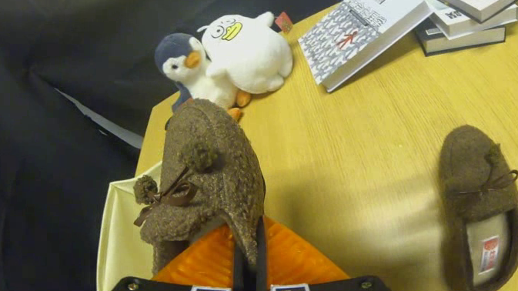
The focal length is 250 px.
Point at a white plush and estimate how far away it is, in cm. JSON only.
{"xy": [248, 51], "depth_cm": 45.4}
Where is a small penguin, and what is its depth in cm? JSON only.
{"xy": [180, 58], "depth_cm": 44.4}
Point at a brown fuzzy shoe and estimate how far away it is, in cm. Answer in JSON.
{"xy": [208, 195], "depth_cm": 13.0}
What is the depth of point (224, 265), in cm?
9.2
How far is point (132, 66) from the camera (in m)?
0.835
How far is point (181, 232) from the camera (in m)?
0.121
